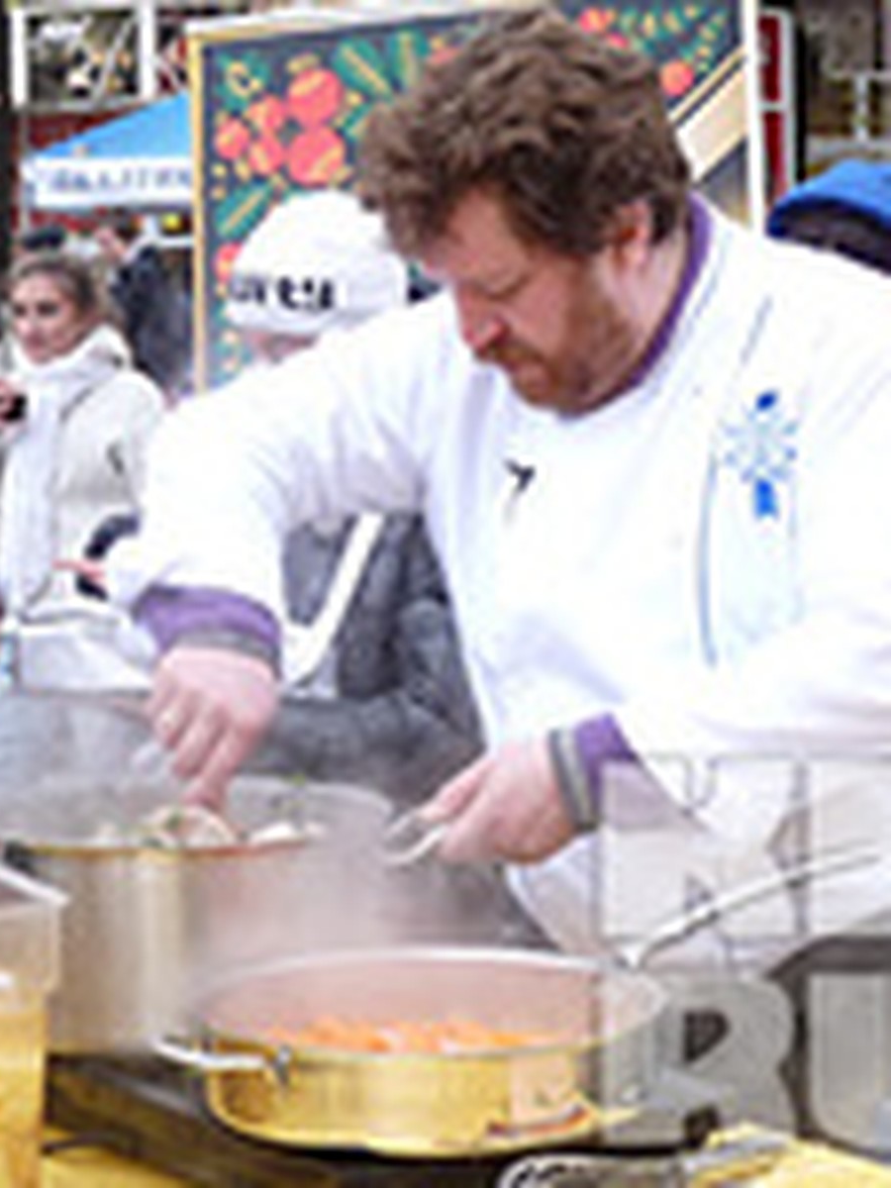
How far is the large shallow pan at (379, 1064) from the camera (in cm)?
212.7
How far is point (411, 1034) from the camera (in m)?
2.216
